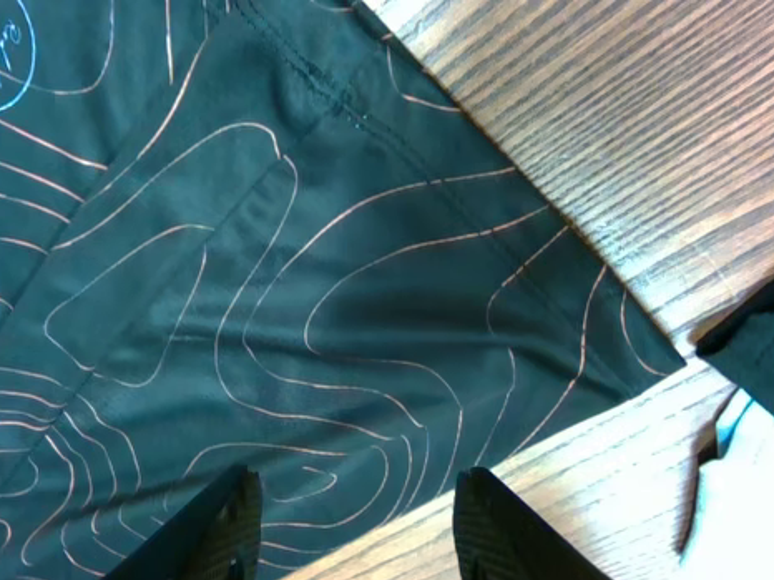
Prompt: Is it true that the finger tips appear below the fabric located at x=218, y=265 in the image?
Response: Yes.

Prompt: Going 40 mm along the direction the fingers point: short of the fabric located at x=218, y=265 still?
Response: yes

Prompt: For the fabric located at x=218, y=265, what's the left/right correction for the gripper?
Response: Close to 4 cm to the left.

